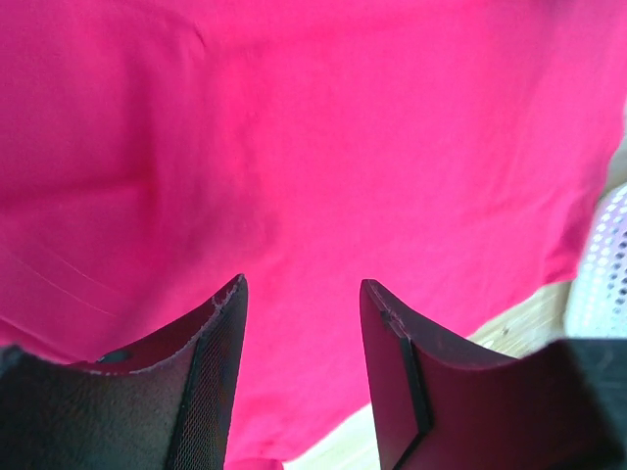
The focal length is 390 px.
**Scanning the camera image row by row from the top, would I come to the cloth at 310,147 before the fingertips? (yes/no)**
yes

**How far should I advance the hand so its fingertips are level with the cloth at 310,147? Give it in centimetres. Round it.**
6 centimetres

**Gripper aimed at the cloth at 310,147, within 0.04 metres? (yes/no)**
yes

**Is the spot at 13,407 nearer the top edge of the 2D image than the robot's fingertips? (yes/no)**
no

